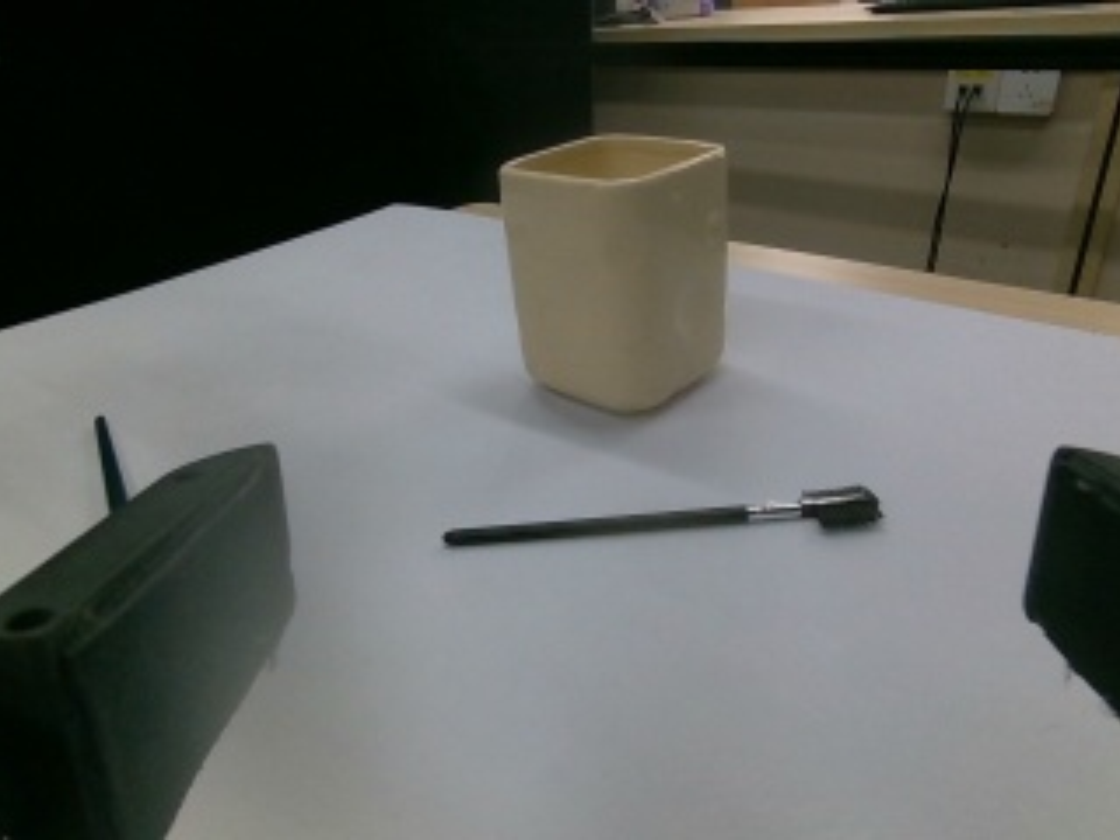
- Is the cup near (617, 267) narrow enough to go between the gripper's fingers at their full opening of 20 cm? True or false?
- True
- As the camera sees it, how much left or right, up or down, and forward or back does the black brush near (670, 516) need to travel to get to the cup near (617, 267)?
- Left by 1.8 cm, up by 9.8 cm, forward by 2.8 cm
